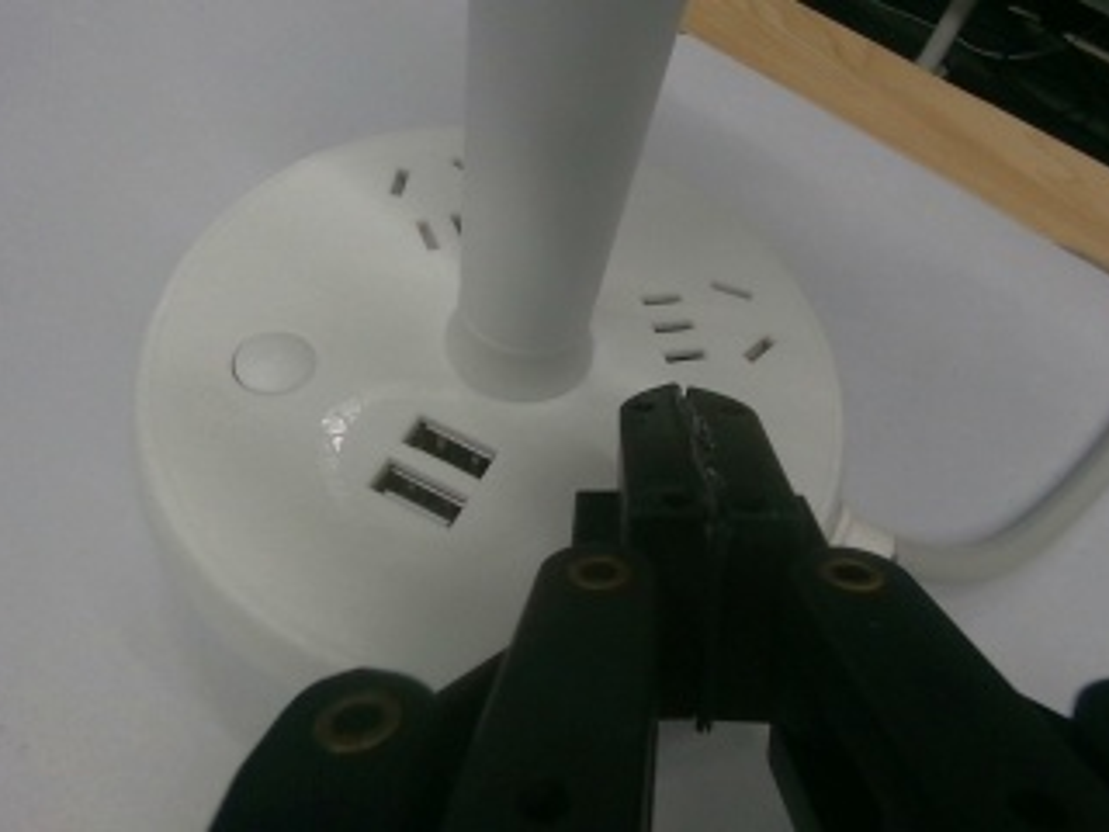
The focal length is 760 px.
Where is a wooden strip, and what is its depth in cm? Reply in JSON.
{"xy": [985, 164], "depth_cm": 27.6}
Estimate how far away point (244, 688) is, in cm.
11.7
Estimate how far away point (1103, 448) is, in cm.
17.5
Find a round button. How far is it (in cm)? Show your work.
Pixel: (268, 365)
Edges: (233, 364), (317, 364)
Span in the image = 317 − 233 = 84 px
Real span ≈ 1.2 cm
Depth = focal length × real span ÷ span in the image = 760 × 1.2 ÷ 84 = 10.9 cm
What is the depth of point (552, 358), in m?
0.116
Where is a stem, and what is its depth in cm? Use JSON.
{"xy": [556, 178], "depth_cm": 8.8}
